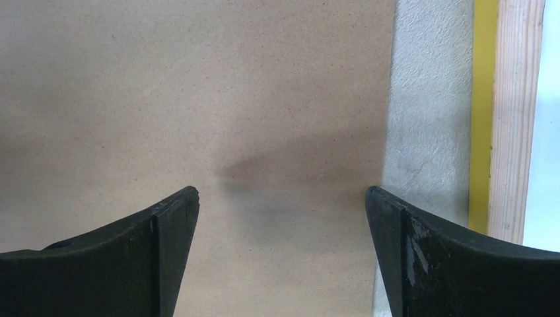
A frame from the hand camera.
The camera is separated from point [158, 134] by 16.2 cm.
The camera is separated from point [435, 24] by 12.2 cm.
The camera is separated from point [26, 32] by 15.9 cm.
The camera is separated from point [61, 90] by 16.6 cm.
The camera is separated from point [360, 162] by 14.7 cm.
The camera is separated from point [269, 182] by 15.9 cm.
